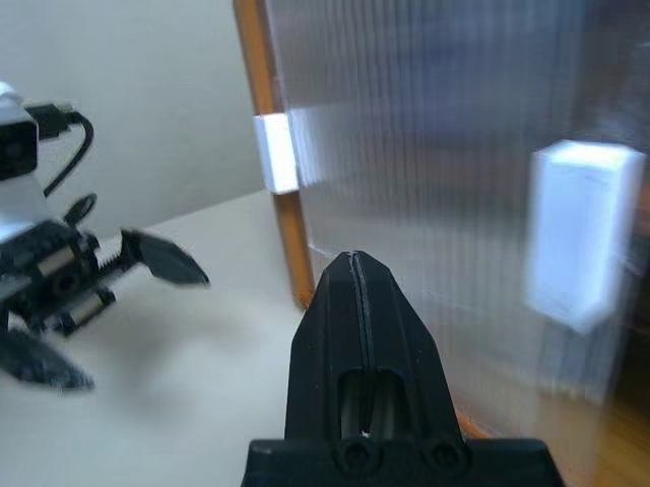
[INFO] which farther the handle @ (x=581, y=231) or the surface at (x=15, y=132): the surface at (x=15, y=132)
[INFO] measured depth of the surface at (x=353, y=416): 2.8 inches
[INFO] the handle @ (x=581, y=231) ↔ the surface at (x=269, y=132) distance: 8.4 inches
